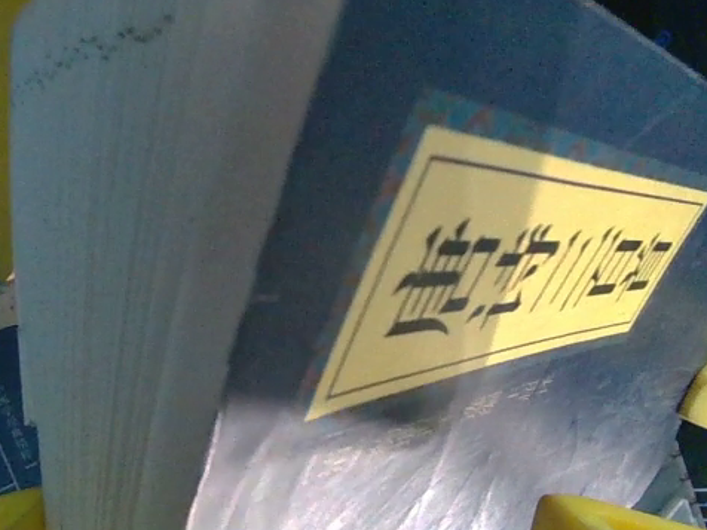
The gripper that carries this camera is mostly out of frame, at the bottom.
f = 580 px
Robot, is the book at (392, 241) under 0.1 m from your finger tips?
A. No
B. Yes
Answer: B.
